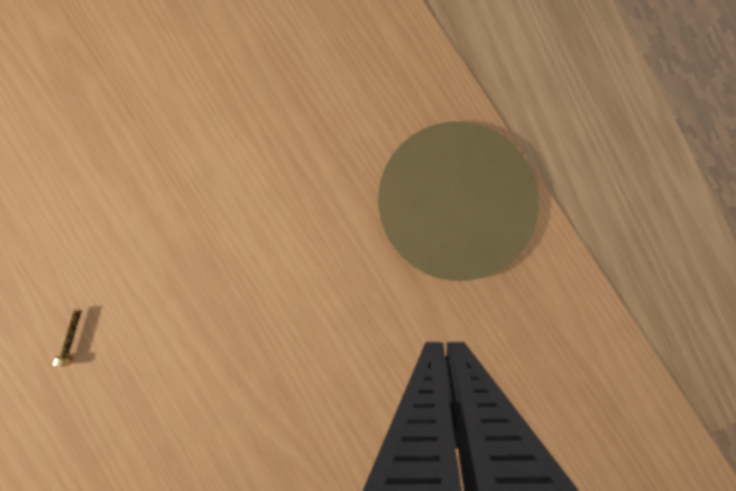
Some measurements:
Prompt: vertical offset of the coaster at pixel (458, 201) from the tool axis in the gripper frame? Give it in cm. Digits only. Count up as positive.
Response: 1.7

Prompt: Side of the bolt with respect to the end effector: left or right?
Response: left

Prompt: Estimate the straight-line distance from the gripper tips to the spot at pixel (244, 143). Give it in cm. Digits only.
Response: 17.7

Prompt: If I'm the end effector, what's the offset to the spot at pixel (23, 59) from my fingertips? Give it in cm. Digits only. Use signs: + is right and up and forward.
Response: -22.8, 9.3, 15.1

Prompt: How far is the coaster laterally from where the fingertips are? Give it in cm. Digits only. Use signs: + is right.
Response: 1.9

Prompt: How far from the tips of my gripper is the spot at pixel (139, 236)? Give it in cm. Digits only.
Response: 19.4

